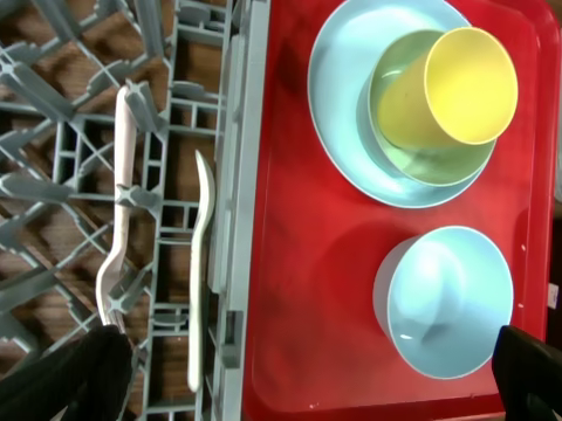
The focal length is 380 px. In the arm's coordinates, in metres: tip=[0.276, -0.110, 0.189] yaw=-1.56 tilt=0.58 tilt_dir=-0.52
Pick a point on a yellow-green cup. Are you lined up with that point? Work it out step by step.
Yellow-green cup: pixel (447, 103)
Spot straight below the gripper: (246, 284)
Gap right in the picture: about 0.154 m
Gap up in the picture: about 0.123 m
Picture right, in the arm's axes = (cos(yaw), sin(yaw)) = (cos(-1.56), sin(-1.56)) = (0.011, -1.000)
Picture up, in the arm's axes = (-sin(yaw), cos(yaw)) = (1.000, 0.011)
Move = gap right * picture right + gap up * picture up = 0.154 * (0.011, -1.000) + 0.123 * (1.000, 0.011) = (0.125, -0.153) m
New position = tip + move = (0.276, -0.110) + (0.125, -0.153) = (0.401, -0.263) m
Distance to move = sqrt(0.125^2 + (-0.153)^2) = 0.198 m
Lined up (within 0.02 m)? 0.198 >= 0.02, so no
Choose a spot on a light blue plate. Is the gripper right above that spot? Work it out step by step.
Light blue plate: pixel (367, 22)
Spot straight below the gripper: (246, 284)
Gap right in the picture: about 0.109 m
Gap up in the picture: about 0.199 m
Picture right, in the arm's axes = (cos(yaw), sin(yaw)) = (cos(-1.56), sin(-1.56)) = (0.011, -1.000)
Picture up, in the arm's axes = (-sin(yaw), cos(yaw)) = (1.000, 0.011)
Move = gap right * picture right + gap up * picture up = 0.109 * (0.011, -1.000) + 0.199 * (1.000, 0.011) = (0.200, -0.107) m
New position = tip + move = (0.276, -0.110) + (0.200, -0.107) = (0.476, -0.217) m
Distance to move = sqrt(0.200^2 + (-0.107)^2) = 0.227 m
Lined up (within 0.02 m)? 0.227 >= 0.02, so no
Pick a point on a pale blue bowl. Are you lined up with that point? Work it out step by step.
Pale blue bowl: pixel (443, 285)
Spot straight below the gripper: (246, 284)
Gap right in the picture: about 0.191 m
Gap up in the picture: about -0.022 m
Picture right, in the arm's axes = (cos(yaw), sin(yaw)) = (cos(-1.56), sin(-1.56)) = (0.011, -1.000)
Picture up, in the arm's axes = (-sin(yaw), cos(yaw)) = (1.000, 0.011)
Move = gap right * picture right + gap up * picture up = 0.191 * (0.011, -1.000) + (-0.022) * (1.000, 0.011) = (-0.020, -0.191) m
New position = tip + move = (0.276, -0.110) + (-0.020, -0.191) = (0.256, -0.301) m
Distance to move = sqrt((-0.020)^2 + (-0.191)^2) = 0.192 m
Lined up (within 0.02 m)? 0.192 >= 0.02, so no
